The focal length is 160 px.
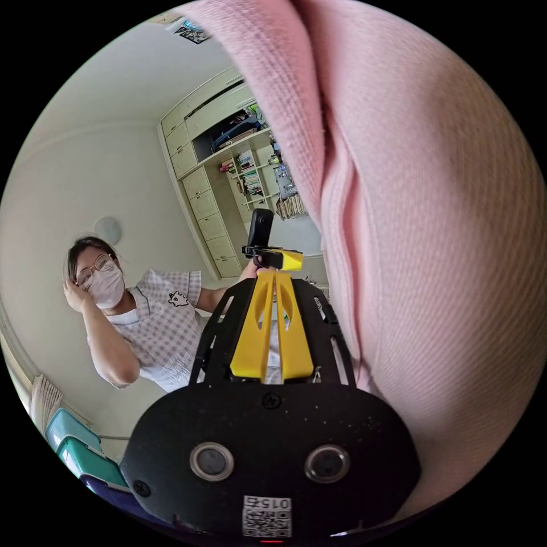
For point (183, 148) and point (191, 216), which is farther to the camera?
point (191, 216)

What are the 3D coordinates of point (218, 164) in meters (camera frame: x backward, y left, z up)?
(-2.332, 1.034, 2.003)

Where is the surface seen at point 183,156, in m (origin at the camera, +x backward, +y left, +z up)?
(-1.923, 1.530, 1.994)

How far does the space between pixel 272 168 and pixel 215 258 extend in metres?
2.032

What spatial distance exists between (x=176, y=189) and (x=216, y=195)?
818mm

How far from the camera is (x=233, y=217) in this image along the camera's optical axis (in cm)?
282.8

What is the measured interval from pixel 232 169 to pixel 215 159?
15.72 inches

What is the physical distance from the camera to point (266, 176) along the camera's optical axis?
2.391 meters

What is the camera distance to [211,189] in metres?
2.298

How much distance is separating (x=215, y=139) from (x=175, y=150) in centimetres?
72.5

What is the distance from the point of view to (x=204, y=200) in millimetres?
2460

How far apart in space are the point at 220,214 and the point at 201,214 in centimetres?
44.0

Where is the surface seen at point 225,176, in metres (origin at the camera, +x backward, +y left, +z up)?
(-2.526, 0.945, 1.865)

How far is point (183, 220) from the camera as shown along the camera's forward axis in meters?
2.569

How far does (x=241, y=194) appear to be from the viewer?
2713 millimetres

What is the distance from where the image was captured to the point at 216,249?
9.806 feet

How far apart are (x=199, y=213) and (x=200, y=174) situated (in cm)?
73.1

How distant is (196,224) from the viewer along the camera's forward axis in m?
2.743

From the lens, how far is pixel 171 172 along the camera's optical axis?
2.109 meters
